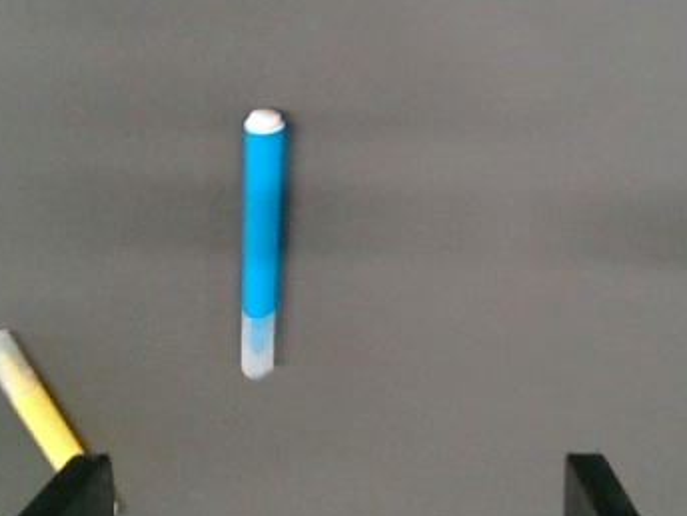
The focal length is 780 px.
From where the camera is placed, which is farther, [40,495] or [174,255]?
[174,255]

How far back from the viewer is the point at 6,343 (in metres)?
0.399

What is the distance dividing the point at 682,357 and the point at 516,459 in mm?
97

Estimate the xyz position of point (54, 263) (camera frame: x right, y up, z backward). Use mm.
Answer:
(-136, -2, -370)

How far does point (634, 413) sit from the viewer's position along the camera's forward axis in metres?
0.357

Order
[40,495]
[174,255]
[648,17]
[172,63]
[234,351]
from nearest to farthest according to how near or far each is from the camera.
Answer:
[40,495] → [648,17] → [172,63] → [174,255] → [234,351]

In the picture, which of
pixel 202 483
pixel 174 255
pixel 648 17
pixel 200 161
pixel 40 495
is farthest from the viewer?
pixel 202 483

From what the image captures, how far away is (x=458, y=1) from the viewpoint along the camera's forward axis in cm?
27.3

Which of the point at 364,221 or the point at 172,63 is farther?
the point at 364,221

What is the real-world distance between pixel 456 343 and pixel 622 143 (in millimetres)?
118

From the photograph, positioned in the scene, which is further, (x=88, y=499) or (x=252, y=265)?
(x=252, y=265)

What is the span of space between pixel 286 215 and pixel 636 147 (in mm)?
145

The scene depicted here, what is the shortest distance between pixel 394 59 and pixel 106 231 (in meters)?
0.156

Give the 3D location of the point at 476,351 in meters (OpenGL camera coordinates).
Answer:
(0.061, -0.042, -0.354)

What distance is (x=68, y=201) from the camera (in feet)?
1.148

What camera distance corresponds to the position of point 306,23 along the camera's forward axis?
287 mm

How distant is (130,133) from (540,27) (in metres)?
0.172

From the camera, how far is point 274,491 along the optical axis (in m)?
0.426

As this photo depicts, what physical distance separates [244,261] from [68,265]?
0.300 ft

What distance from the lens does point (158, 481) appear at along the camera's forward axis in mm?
439

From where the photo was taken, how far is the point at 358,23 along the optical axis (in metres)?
0.284

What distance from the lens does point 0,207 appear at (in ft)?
1.176

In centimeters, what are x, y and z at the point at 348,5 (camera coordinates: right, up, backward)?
(0.2, 9.4, -28.1)
